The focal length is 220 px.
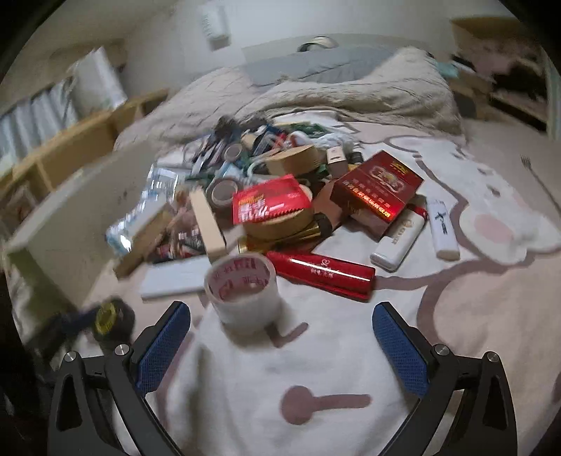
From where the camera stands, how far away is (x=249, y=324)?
0.119m

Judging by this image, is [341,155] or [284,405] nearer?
[284,405]

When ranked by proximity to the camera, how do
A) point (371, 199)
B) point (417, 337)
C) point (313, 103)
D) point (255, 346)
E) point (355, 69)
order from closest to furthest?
1. point (417, 337)
2. point (255, 346)
3. point (371, 199)
4. point (313, 103)
5. point (355, 69)

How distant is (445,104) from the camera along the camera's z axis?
0.979ft

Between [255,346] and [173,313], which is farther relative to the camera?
[255,346]

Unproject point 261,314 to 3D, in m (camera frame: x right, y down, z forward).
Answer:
(-0.012, 0.041, 0.117)

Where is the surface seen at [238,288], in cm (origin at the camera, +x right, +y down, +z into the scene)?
(-2.9, 3.1, 14.1)

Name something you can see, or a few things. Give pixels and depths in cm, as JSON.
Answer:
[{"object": "red tube", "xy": [323, 274], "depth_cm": 14.0}, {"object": "white tape roll", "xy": [242, 287], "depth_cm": 14.2}, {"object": "red box", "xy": [379, 189], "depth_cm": 16.3}]

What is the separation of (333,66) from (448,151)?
732 millimetres

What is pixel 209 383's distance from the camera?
3.92 inches

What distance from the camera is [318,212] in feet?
0.624

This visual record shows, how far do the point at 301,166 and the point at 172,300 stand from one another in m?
0.173

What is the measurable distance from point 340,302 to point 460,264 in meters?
0.094

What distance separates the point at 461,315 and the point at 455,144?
1.218ft

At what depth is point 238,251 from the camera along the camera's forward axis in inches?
7.34

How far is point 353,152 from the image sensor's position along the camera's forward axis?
279mm

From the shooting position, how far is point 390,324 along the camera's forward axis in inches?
3.46

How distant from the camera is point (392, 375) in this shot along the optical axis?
81 mm
